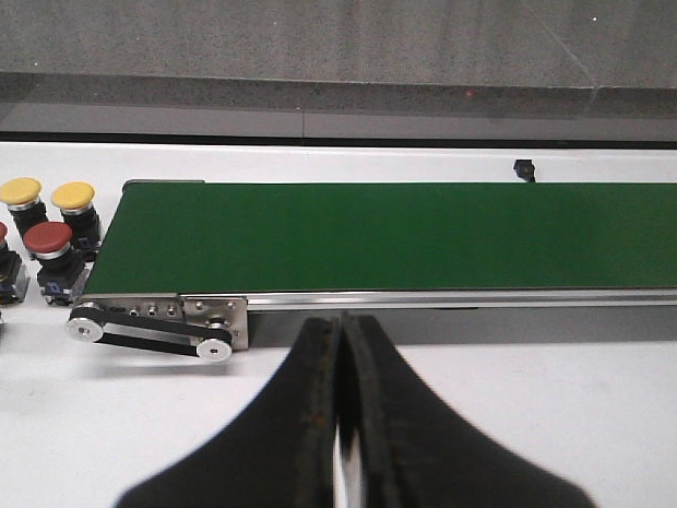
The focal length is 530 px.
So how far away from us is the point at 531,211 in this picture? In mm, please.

about 522 mm

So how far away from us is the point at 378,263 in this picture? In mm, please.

about 463 mm

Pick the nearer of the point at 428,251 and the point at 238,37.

the point at 428,251

